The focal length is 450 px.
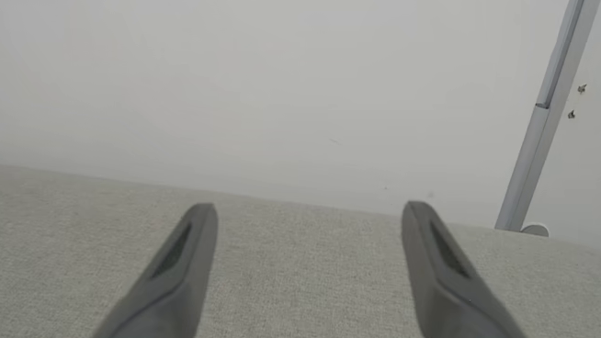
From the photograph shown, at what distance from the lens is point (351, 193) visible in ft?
2.149

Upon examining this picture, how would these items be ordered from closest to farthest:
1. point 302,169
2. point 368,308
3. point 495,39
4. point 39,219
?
point 368,308 < point 39,219 < point 495,39 < point 302,169

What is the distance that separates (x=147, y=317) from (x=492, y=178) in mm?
619

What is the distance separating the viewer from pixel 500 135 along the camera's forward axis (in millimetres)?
605

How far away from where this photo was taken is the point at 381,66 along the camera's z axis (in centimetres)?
57.3

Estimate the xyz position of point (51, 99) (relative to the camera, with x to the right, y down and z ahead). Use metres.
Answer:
(-0.340, -0.095, 0.614)

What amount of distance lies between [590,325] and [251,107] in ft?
1.421

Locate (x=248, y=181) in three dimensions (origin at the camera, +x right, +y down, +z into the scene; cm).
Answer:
(-7.4, 1.7, 65.6)

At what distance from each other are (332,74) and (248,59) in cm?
10.9

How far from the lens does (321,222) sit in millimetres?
454

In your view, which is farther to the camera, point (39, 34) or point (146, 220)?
point (39, 34)

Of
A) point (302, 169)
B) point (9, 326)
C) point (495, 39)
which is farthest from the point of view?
point (302, 169)

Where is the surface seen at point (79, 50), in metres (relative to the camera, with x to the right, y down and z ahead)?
(-0.288, -0.155, 0.582)

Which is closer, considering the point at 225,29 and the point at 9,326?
the point at 9,326

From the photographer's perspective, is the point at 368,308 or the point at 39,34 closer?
the point at 368,308

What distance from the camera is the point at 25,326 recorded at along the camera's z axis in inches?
11.68

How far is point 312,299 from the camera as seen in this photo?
34.6 centimetres

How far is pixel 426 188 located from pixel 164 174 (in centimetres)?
37.3

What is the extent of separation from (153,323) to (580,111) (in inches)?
26.70

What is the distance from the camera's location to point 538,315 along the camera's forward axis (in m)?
0.366

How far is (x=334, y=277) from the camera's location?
14.66 inches

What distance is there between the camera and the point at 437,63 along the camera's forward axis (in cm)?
56.8

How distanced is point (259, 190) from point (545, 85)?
0.410 m
